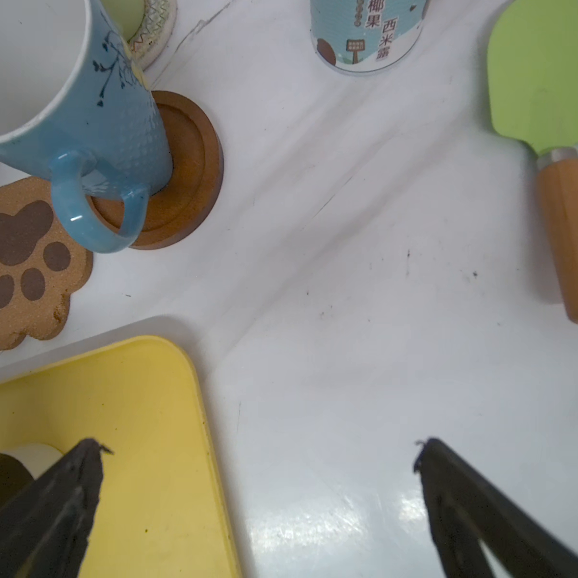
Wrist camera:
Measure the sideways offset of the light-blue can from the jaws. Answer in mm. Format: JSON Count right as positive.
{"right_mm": 67}
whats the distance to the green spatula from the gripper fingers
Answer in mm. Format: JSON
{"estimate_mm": 268}
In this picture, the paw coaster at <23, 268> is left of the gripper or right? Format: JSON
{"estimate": "left"}
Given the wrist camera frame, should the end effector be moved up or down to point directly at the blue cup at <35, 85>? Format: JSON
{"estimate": "up"}
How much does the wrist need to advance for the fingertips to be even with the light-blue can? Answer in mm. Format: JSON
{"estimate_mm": 165}
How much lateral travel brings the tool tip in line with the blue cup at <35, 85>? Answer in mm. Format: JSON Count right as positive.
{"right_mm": -117}
